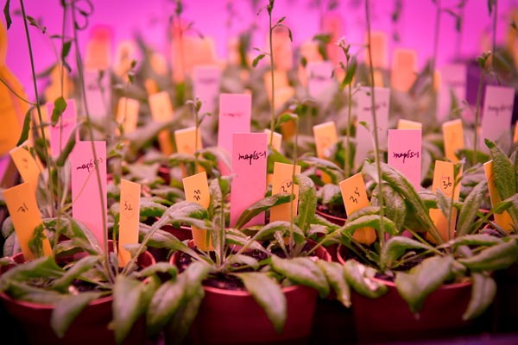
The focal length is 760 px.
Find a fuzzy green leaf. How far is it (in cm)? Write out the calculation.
Location: (267, 297)
Edges: (250, 272), (284, 323)
Span in pixels = √((284 - 250)² + (323 - 272)²) = 61 px
True span ≈ 3.2 cm
Depth = focal length × true span / span in pixels = 760 × 3.2 / 61 = 39.9 cm
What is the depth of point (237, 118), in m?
0.55
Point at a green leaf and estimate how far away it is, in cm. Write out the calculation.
Location: (127, 304)
Edges: (120, 343), (131, 279)
Span in pixels = √((131 - 120)² + (343 - 279)²) = 65 px
True span ≈ 3.4 cm
Depth = focal length × true span / span in pixels = 760 × 3.4 / 65 = 39.8 cm
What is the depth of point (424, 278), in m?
0.40
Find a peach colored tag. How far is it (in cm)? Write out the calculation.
Location: (128, 218)
Edges: (123, 266), (131, 182)
Span in pixels = √((131 - 123)² + (266 - 182)²) = 84 px
True span ≈ 5.0 cm
Depth = focal length × true span / span in pixels = 760 × 5.0 / 84 = 45.2 cm
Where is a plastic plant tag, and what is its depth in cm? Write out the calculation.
Location: (90, 186)
Edges: (86, 141), (103, 249)
Span in pixels = √((103 - 86)² + (249 - 141)²) = 109 px
True span ≈ 6.7 cm
Depth = focal length × true span / span in pixels = 760 × 6.7 / 109 = 46.7 cm
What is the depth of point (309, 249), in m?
0.47
